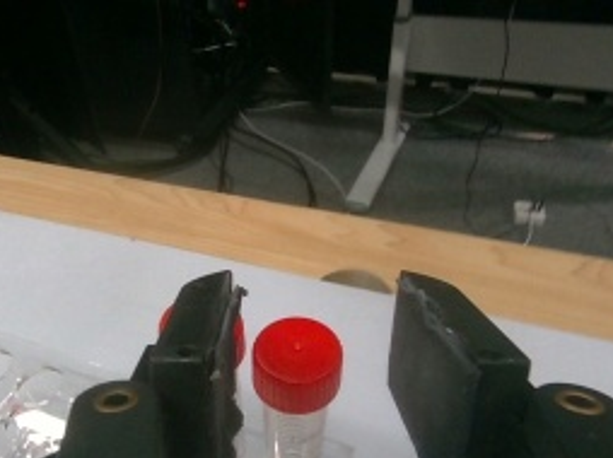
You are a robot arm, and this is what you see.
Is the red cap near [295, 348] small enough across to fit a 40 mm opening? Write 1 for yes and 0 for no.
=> 1
